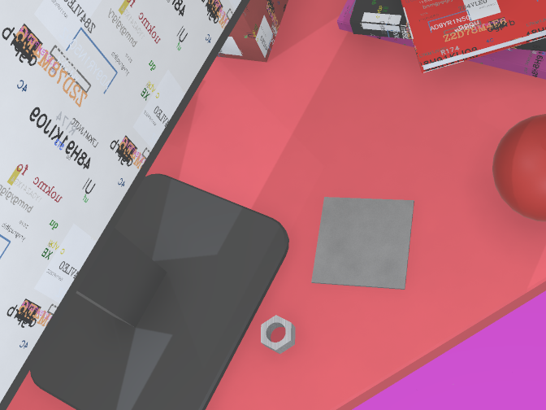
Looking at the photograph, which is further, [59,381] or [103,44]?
[59,381]

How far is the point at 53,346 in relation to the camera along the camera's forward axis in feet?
2.324

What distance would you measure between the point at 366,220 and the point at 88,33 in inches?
11.43

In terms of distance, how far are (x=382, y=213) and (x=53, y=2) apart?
331mm

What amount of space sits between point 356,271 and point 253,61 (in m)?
0.249

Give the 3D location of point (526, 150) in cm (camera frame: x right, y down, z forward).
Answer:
(18.8, -4.0, 58.9)

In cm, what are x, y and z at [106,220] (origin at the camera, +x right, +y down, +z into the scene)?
(-12.2, 1.2, 58.8)

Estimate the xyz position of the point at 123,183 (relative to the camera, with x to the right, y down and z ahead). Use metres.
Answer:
(-0.110, -0.016, 0.591)

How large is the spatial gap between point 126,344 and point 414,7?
38.9cm

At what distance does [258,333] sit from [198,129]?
21.6 centimetres

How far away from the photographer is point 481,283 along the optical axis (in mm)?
635

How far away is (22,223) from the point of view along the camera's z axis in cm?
51.2

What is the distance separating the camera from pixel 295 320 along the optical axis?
2.186ft

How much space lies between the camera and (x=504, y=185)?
23.85 inches

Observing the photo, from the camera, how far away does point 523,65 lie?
2.264 ft

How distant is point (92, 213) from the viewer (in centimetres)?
57.1

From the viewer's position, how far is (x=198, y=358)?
0.665m

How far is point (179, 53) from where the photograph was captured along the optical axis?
1.954ft

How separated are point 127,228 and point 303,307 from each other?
0.609 ft
